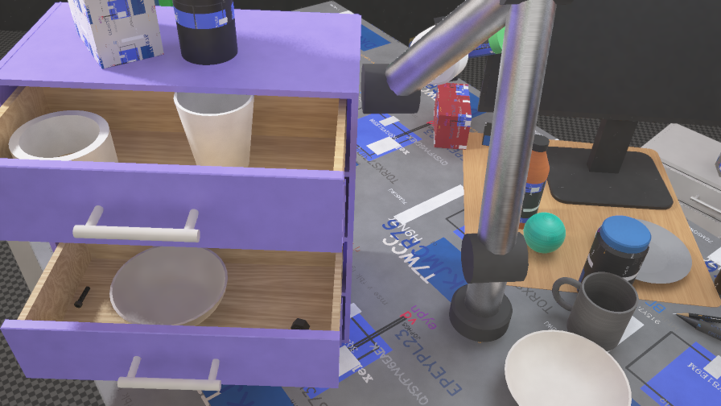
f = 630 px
Input: is the jar near x=618, y=248 closer than 25 inches to the camera
Return a boolean.
Output: False
Input: What's the z-distance of the monitor near x=623, y=89 from the camera, in inches?
Output: About 41.9 inches.
Input: Estimate the camera's range to the ball near x=544, y=232. I need it in inches.
Output: About 39.0 inches.
Input: Guess how far the box near x=451, y=116 is from the lens. I need it in inches.
Output: About 47.3 inches.
Input: How far away from the viewer does point x=24, y=293 sit, in inches?
Output: About 84.1 inches.
